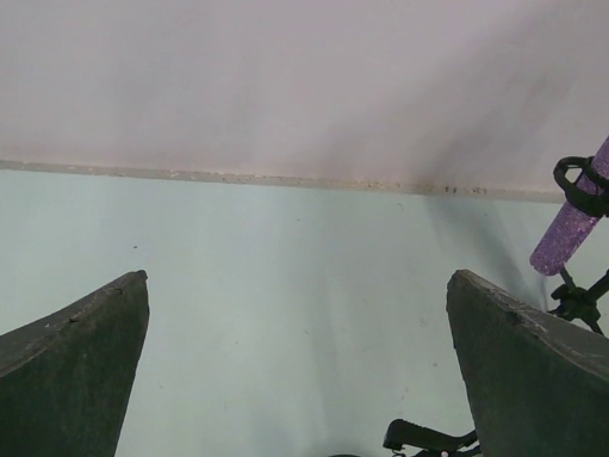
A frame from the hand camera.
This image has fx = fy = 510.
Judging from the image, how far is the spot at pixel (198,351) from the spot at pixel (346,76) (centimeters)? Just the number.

34.1

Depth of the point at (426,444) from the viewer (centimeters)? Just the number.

27.7

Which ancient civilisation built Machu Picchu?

The Inca

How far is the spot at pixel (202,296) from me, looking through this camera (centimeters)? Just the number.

55.9

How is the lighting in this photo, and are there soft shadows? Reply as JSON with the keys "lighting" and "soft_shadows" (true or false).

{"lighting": "dim and even", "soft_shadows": true}

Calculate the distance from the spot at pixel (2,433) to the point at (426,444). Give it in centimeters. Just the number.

24.4

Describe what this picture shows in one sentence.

Two dark gripper fingers reach in over a mostly bare, pale surface in front of a light wall, with a purple rod held by a black fitting at the right edge and another black object at the bottom.

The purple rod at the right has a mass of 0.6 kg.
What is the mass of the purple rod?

0.6 kg

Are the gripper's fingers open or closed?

Open, with a wide gap

